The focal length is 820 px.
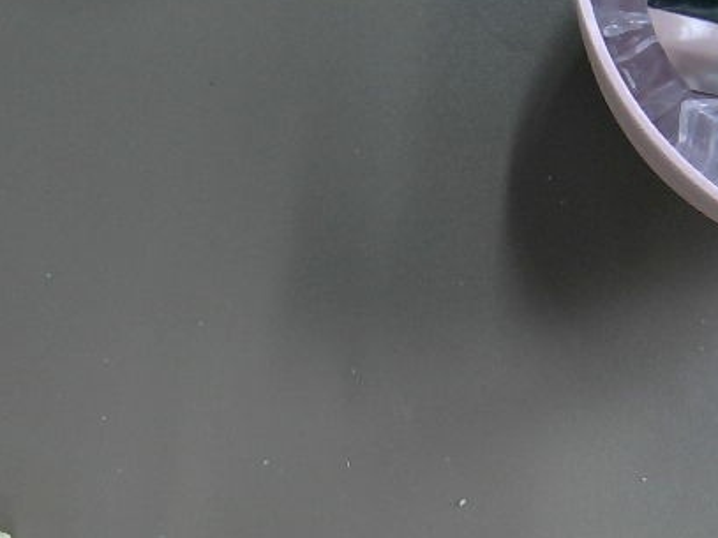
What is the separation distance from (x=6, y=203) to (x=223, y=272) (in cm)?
9.9

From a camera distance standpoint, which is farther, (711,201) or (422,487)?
(422,487)

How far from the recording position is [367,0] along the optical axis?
0.34 m

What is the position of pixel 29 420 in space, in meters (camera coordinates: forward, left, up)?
(0.337, 0.135, -0.062)

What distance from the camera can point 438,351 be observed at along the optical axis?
0.32 meters

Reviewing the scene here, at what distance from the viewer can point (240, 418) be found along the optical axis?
0.32 meters

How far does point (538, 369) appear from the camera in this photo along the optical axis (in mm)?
308

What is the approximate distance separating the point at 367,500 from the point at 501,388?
0.222ft

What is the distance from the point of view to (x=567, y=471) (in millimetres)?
302

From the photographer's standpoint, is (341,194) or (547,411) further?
(341,194)

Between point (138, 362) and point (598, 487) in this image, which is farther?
point (138, 362)

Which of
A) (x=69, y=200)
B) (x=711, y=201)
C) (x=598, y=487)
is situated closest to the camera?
(x=711, y=201)

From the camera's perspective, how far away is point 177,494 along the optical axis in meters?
0.32

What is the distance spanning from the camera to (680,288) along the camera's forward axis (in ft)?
1.00

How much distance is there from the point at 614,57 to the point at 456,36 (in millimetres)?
90

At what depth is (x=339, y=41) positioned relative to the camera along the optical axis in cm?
33.9

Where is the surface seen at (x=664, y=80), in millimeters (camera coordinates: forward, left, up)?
(249, -93, 58)

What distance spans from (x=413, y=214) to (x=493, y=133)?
4.5 cm

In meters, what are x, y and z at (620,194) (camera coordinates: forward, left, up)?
(0.313, -0.101, 0.029)

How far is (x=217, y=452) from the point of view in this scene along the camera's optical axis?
32.3cm

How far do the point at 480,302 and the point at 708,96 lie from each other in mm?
112

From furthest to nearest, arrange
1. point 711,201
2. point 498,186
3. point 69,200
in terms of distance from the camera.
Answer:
point 69,200 → point 498,186 → point 711,201

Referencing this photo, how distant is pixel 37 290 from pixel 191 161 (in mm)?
83
